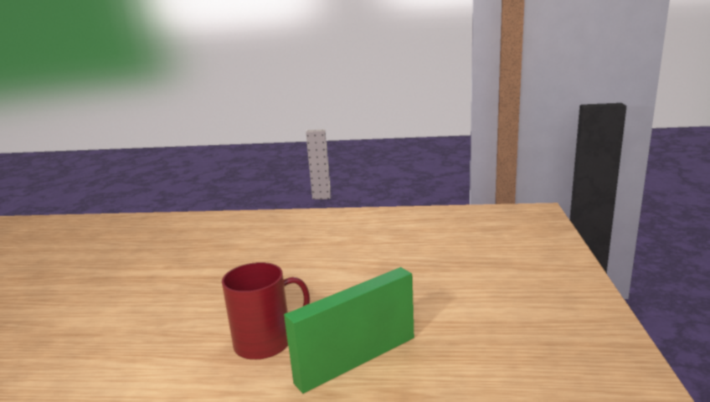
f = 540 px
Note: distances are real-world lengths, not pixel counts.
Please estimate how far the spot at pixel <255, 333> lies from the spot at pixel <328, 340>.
12.2 centimeters
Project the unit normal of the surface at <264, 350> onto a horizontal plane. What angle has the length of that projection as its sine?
90 deg
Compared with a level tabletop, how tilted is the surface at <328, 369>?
90 deg
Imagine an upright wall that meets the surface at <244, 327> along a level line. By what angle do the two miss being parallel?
0 deg
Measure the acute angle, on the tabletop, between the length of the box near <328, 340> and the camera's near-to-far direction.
57 deg
